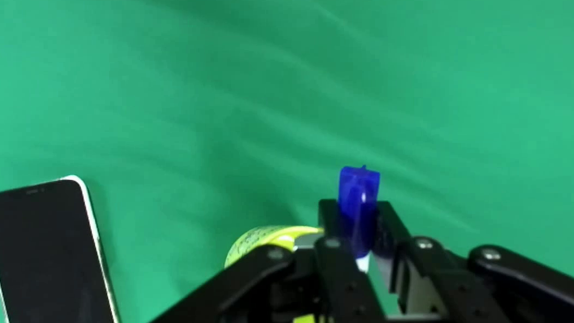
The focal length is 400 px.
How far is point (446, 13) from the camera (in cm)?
44.6
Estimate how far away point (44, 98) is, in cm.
32.5
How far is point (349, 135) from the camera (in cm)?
40.0
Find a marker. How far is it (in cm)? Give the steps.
Position in the image: (359, 202)
Opposite edges: (339, 211), (376, 213)
Size in pixels = √((376 - 339)² + (213 - 211)²) = 37 px
Actual size ≈ 1.5 cm
Depth = focal length · actual size / size in pixels = 400 · 1.5 / 37 = 16.2 cm
